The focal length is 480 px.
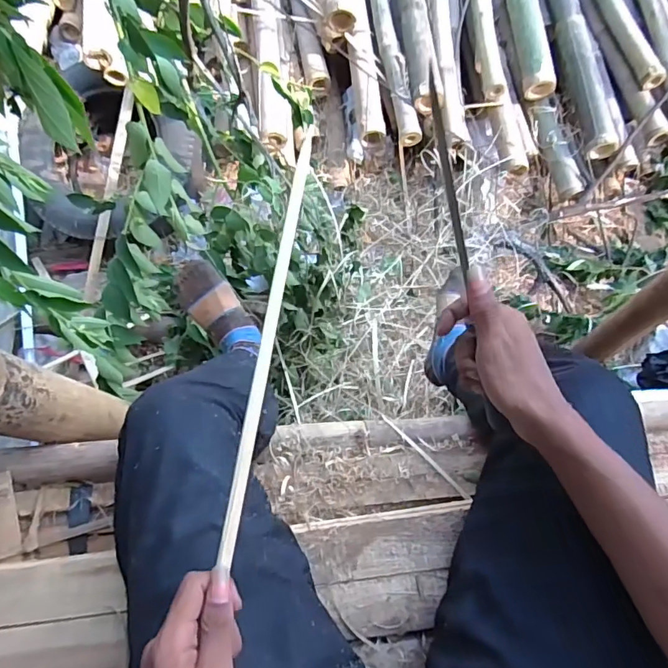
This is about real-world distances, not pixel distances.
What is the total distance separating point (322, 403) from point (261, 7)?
1105mm

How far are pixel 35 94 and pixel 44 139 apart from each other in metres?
1.279

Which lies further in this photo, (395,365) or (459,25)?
(459,25)

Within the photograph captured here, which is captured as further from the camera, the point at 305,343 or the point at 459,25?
the point at 459,25

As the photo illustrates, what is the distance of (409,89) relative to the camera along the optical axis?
1.283 metres

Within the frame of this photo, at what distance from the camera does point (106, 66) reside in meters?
1.255

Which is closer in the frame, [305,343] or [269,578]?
[269,578]

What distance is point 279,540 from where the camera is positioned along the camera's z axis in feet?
1.408

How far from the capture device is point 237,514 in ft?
1.111

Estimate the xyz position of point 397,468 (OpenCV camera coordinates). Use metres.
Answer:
(0.075, 0.158, 0.565)

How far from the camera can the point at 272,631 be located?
0.369 m

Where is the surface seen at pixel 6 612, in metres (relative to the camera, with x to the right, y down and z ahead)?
(-0.307, 0.261, 0.452)

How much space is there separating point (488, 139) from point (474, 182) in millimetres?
168

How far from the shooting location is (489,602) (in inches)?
15.07

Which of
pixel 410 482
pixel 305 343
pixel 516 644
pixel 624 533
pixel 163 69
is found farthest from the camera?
pixel 305 343

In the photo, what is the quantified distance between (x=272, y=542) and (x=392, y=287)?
91.3 centimetres

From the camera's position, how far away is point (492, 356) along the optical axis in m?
0.358

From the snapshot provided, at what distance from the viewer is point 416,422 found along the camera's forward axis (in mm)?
606

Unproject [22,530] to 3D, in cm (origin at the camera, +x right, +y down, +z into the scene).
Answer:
(-35.2, 22.2, 54.4)

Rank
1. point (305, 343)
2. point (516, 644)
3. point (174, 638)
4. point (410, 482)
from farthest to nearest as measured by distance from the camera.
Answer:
point (305, 343) > point (410, 482) > point (516, 644) > point (174, 638)

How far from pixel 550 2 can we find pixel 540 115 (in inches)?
16.10

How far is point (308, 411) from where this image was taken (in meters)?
1.118

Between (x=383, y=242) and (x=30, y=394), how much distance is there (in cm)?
105.0
